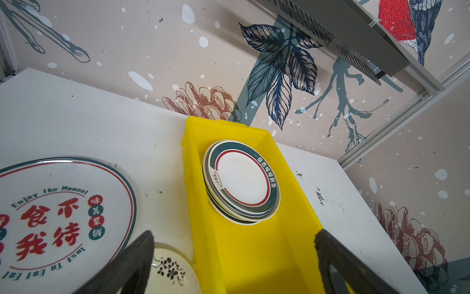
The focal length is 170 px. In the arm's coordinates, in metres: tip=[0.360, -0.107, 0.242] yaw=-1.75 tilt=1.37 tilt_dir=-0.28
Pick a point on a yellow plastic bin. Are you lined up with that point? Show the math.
Yellow plastic bin: pixel (258, 258)
Where the gripper would land if lowered straight down: below the picture
Offset right in the picture: about 0.166 m
Offset up in the picture: about 0.075 m
Picture right, in the arm's axes = (cos(yaw), sin(yaw)) = (cos(-1.75), sin(-1.75)) = (-0.178, -0.984)
Picture up, in the arm's axes = (-sin(yaw), cos(yaw)) = (0.984, -0.178)
Move = offset right * picture right + offset up * picture up = 0.166 * (-0.178, -0.984) + 0.075 * (0.984, -0.178) = (0.044, -0.177) m
New position = tip + move = (0.360, -0.107) + (0.044, -0.177) = (0.404, -0.284) m
Length of the move = sqrt(0.044^2 + (-0.177)^2) = 0.182 m
Lined up (within 0.02 m)? 0.182 >= 0.02, so no
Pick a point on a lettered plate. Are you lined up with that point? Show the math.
Lettered plate: pixel (67, 200)
Where the gripper would land if lowered straight down: below the picture
Offset right in the picture: about -0.172 m
Offset up in the picture: about 0.108 m
Picture right, in the arm's axes = (cos(yaw), sin(yaw)) = (cos(-1.75), sin(-1.75)) = (-0.178, -0.984)
Picture up, in the arm's axes = (-sin(yaw), cos(yaw)) = (0.984, -0.178)
Move = offset right * picture right + offset up * picture up = -0.172 * (-0.178, -0.984) + 0.108 * (0.984, -0.178) = (0.137, 0.150) m
New position = tip + move = (0.360, -0.107) + (0.137, 0.150) = (0.497, 0.043) m
Length of the move = sqrt(0.137^2 + 0.150^2) = 0.203 m
Lined up (within 0.02 m)? 0.203 >= 0.02, so no
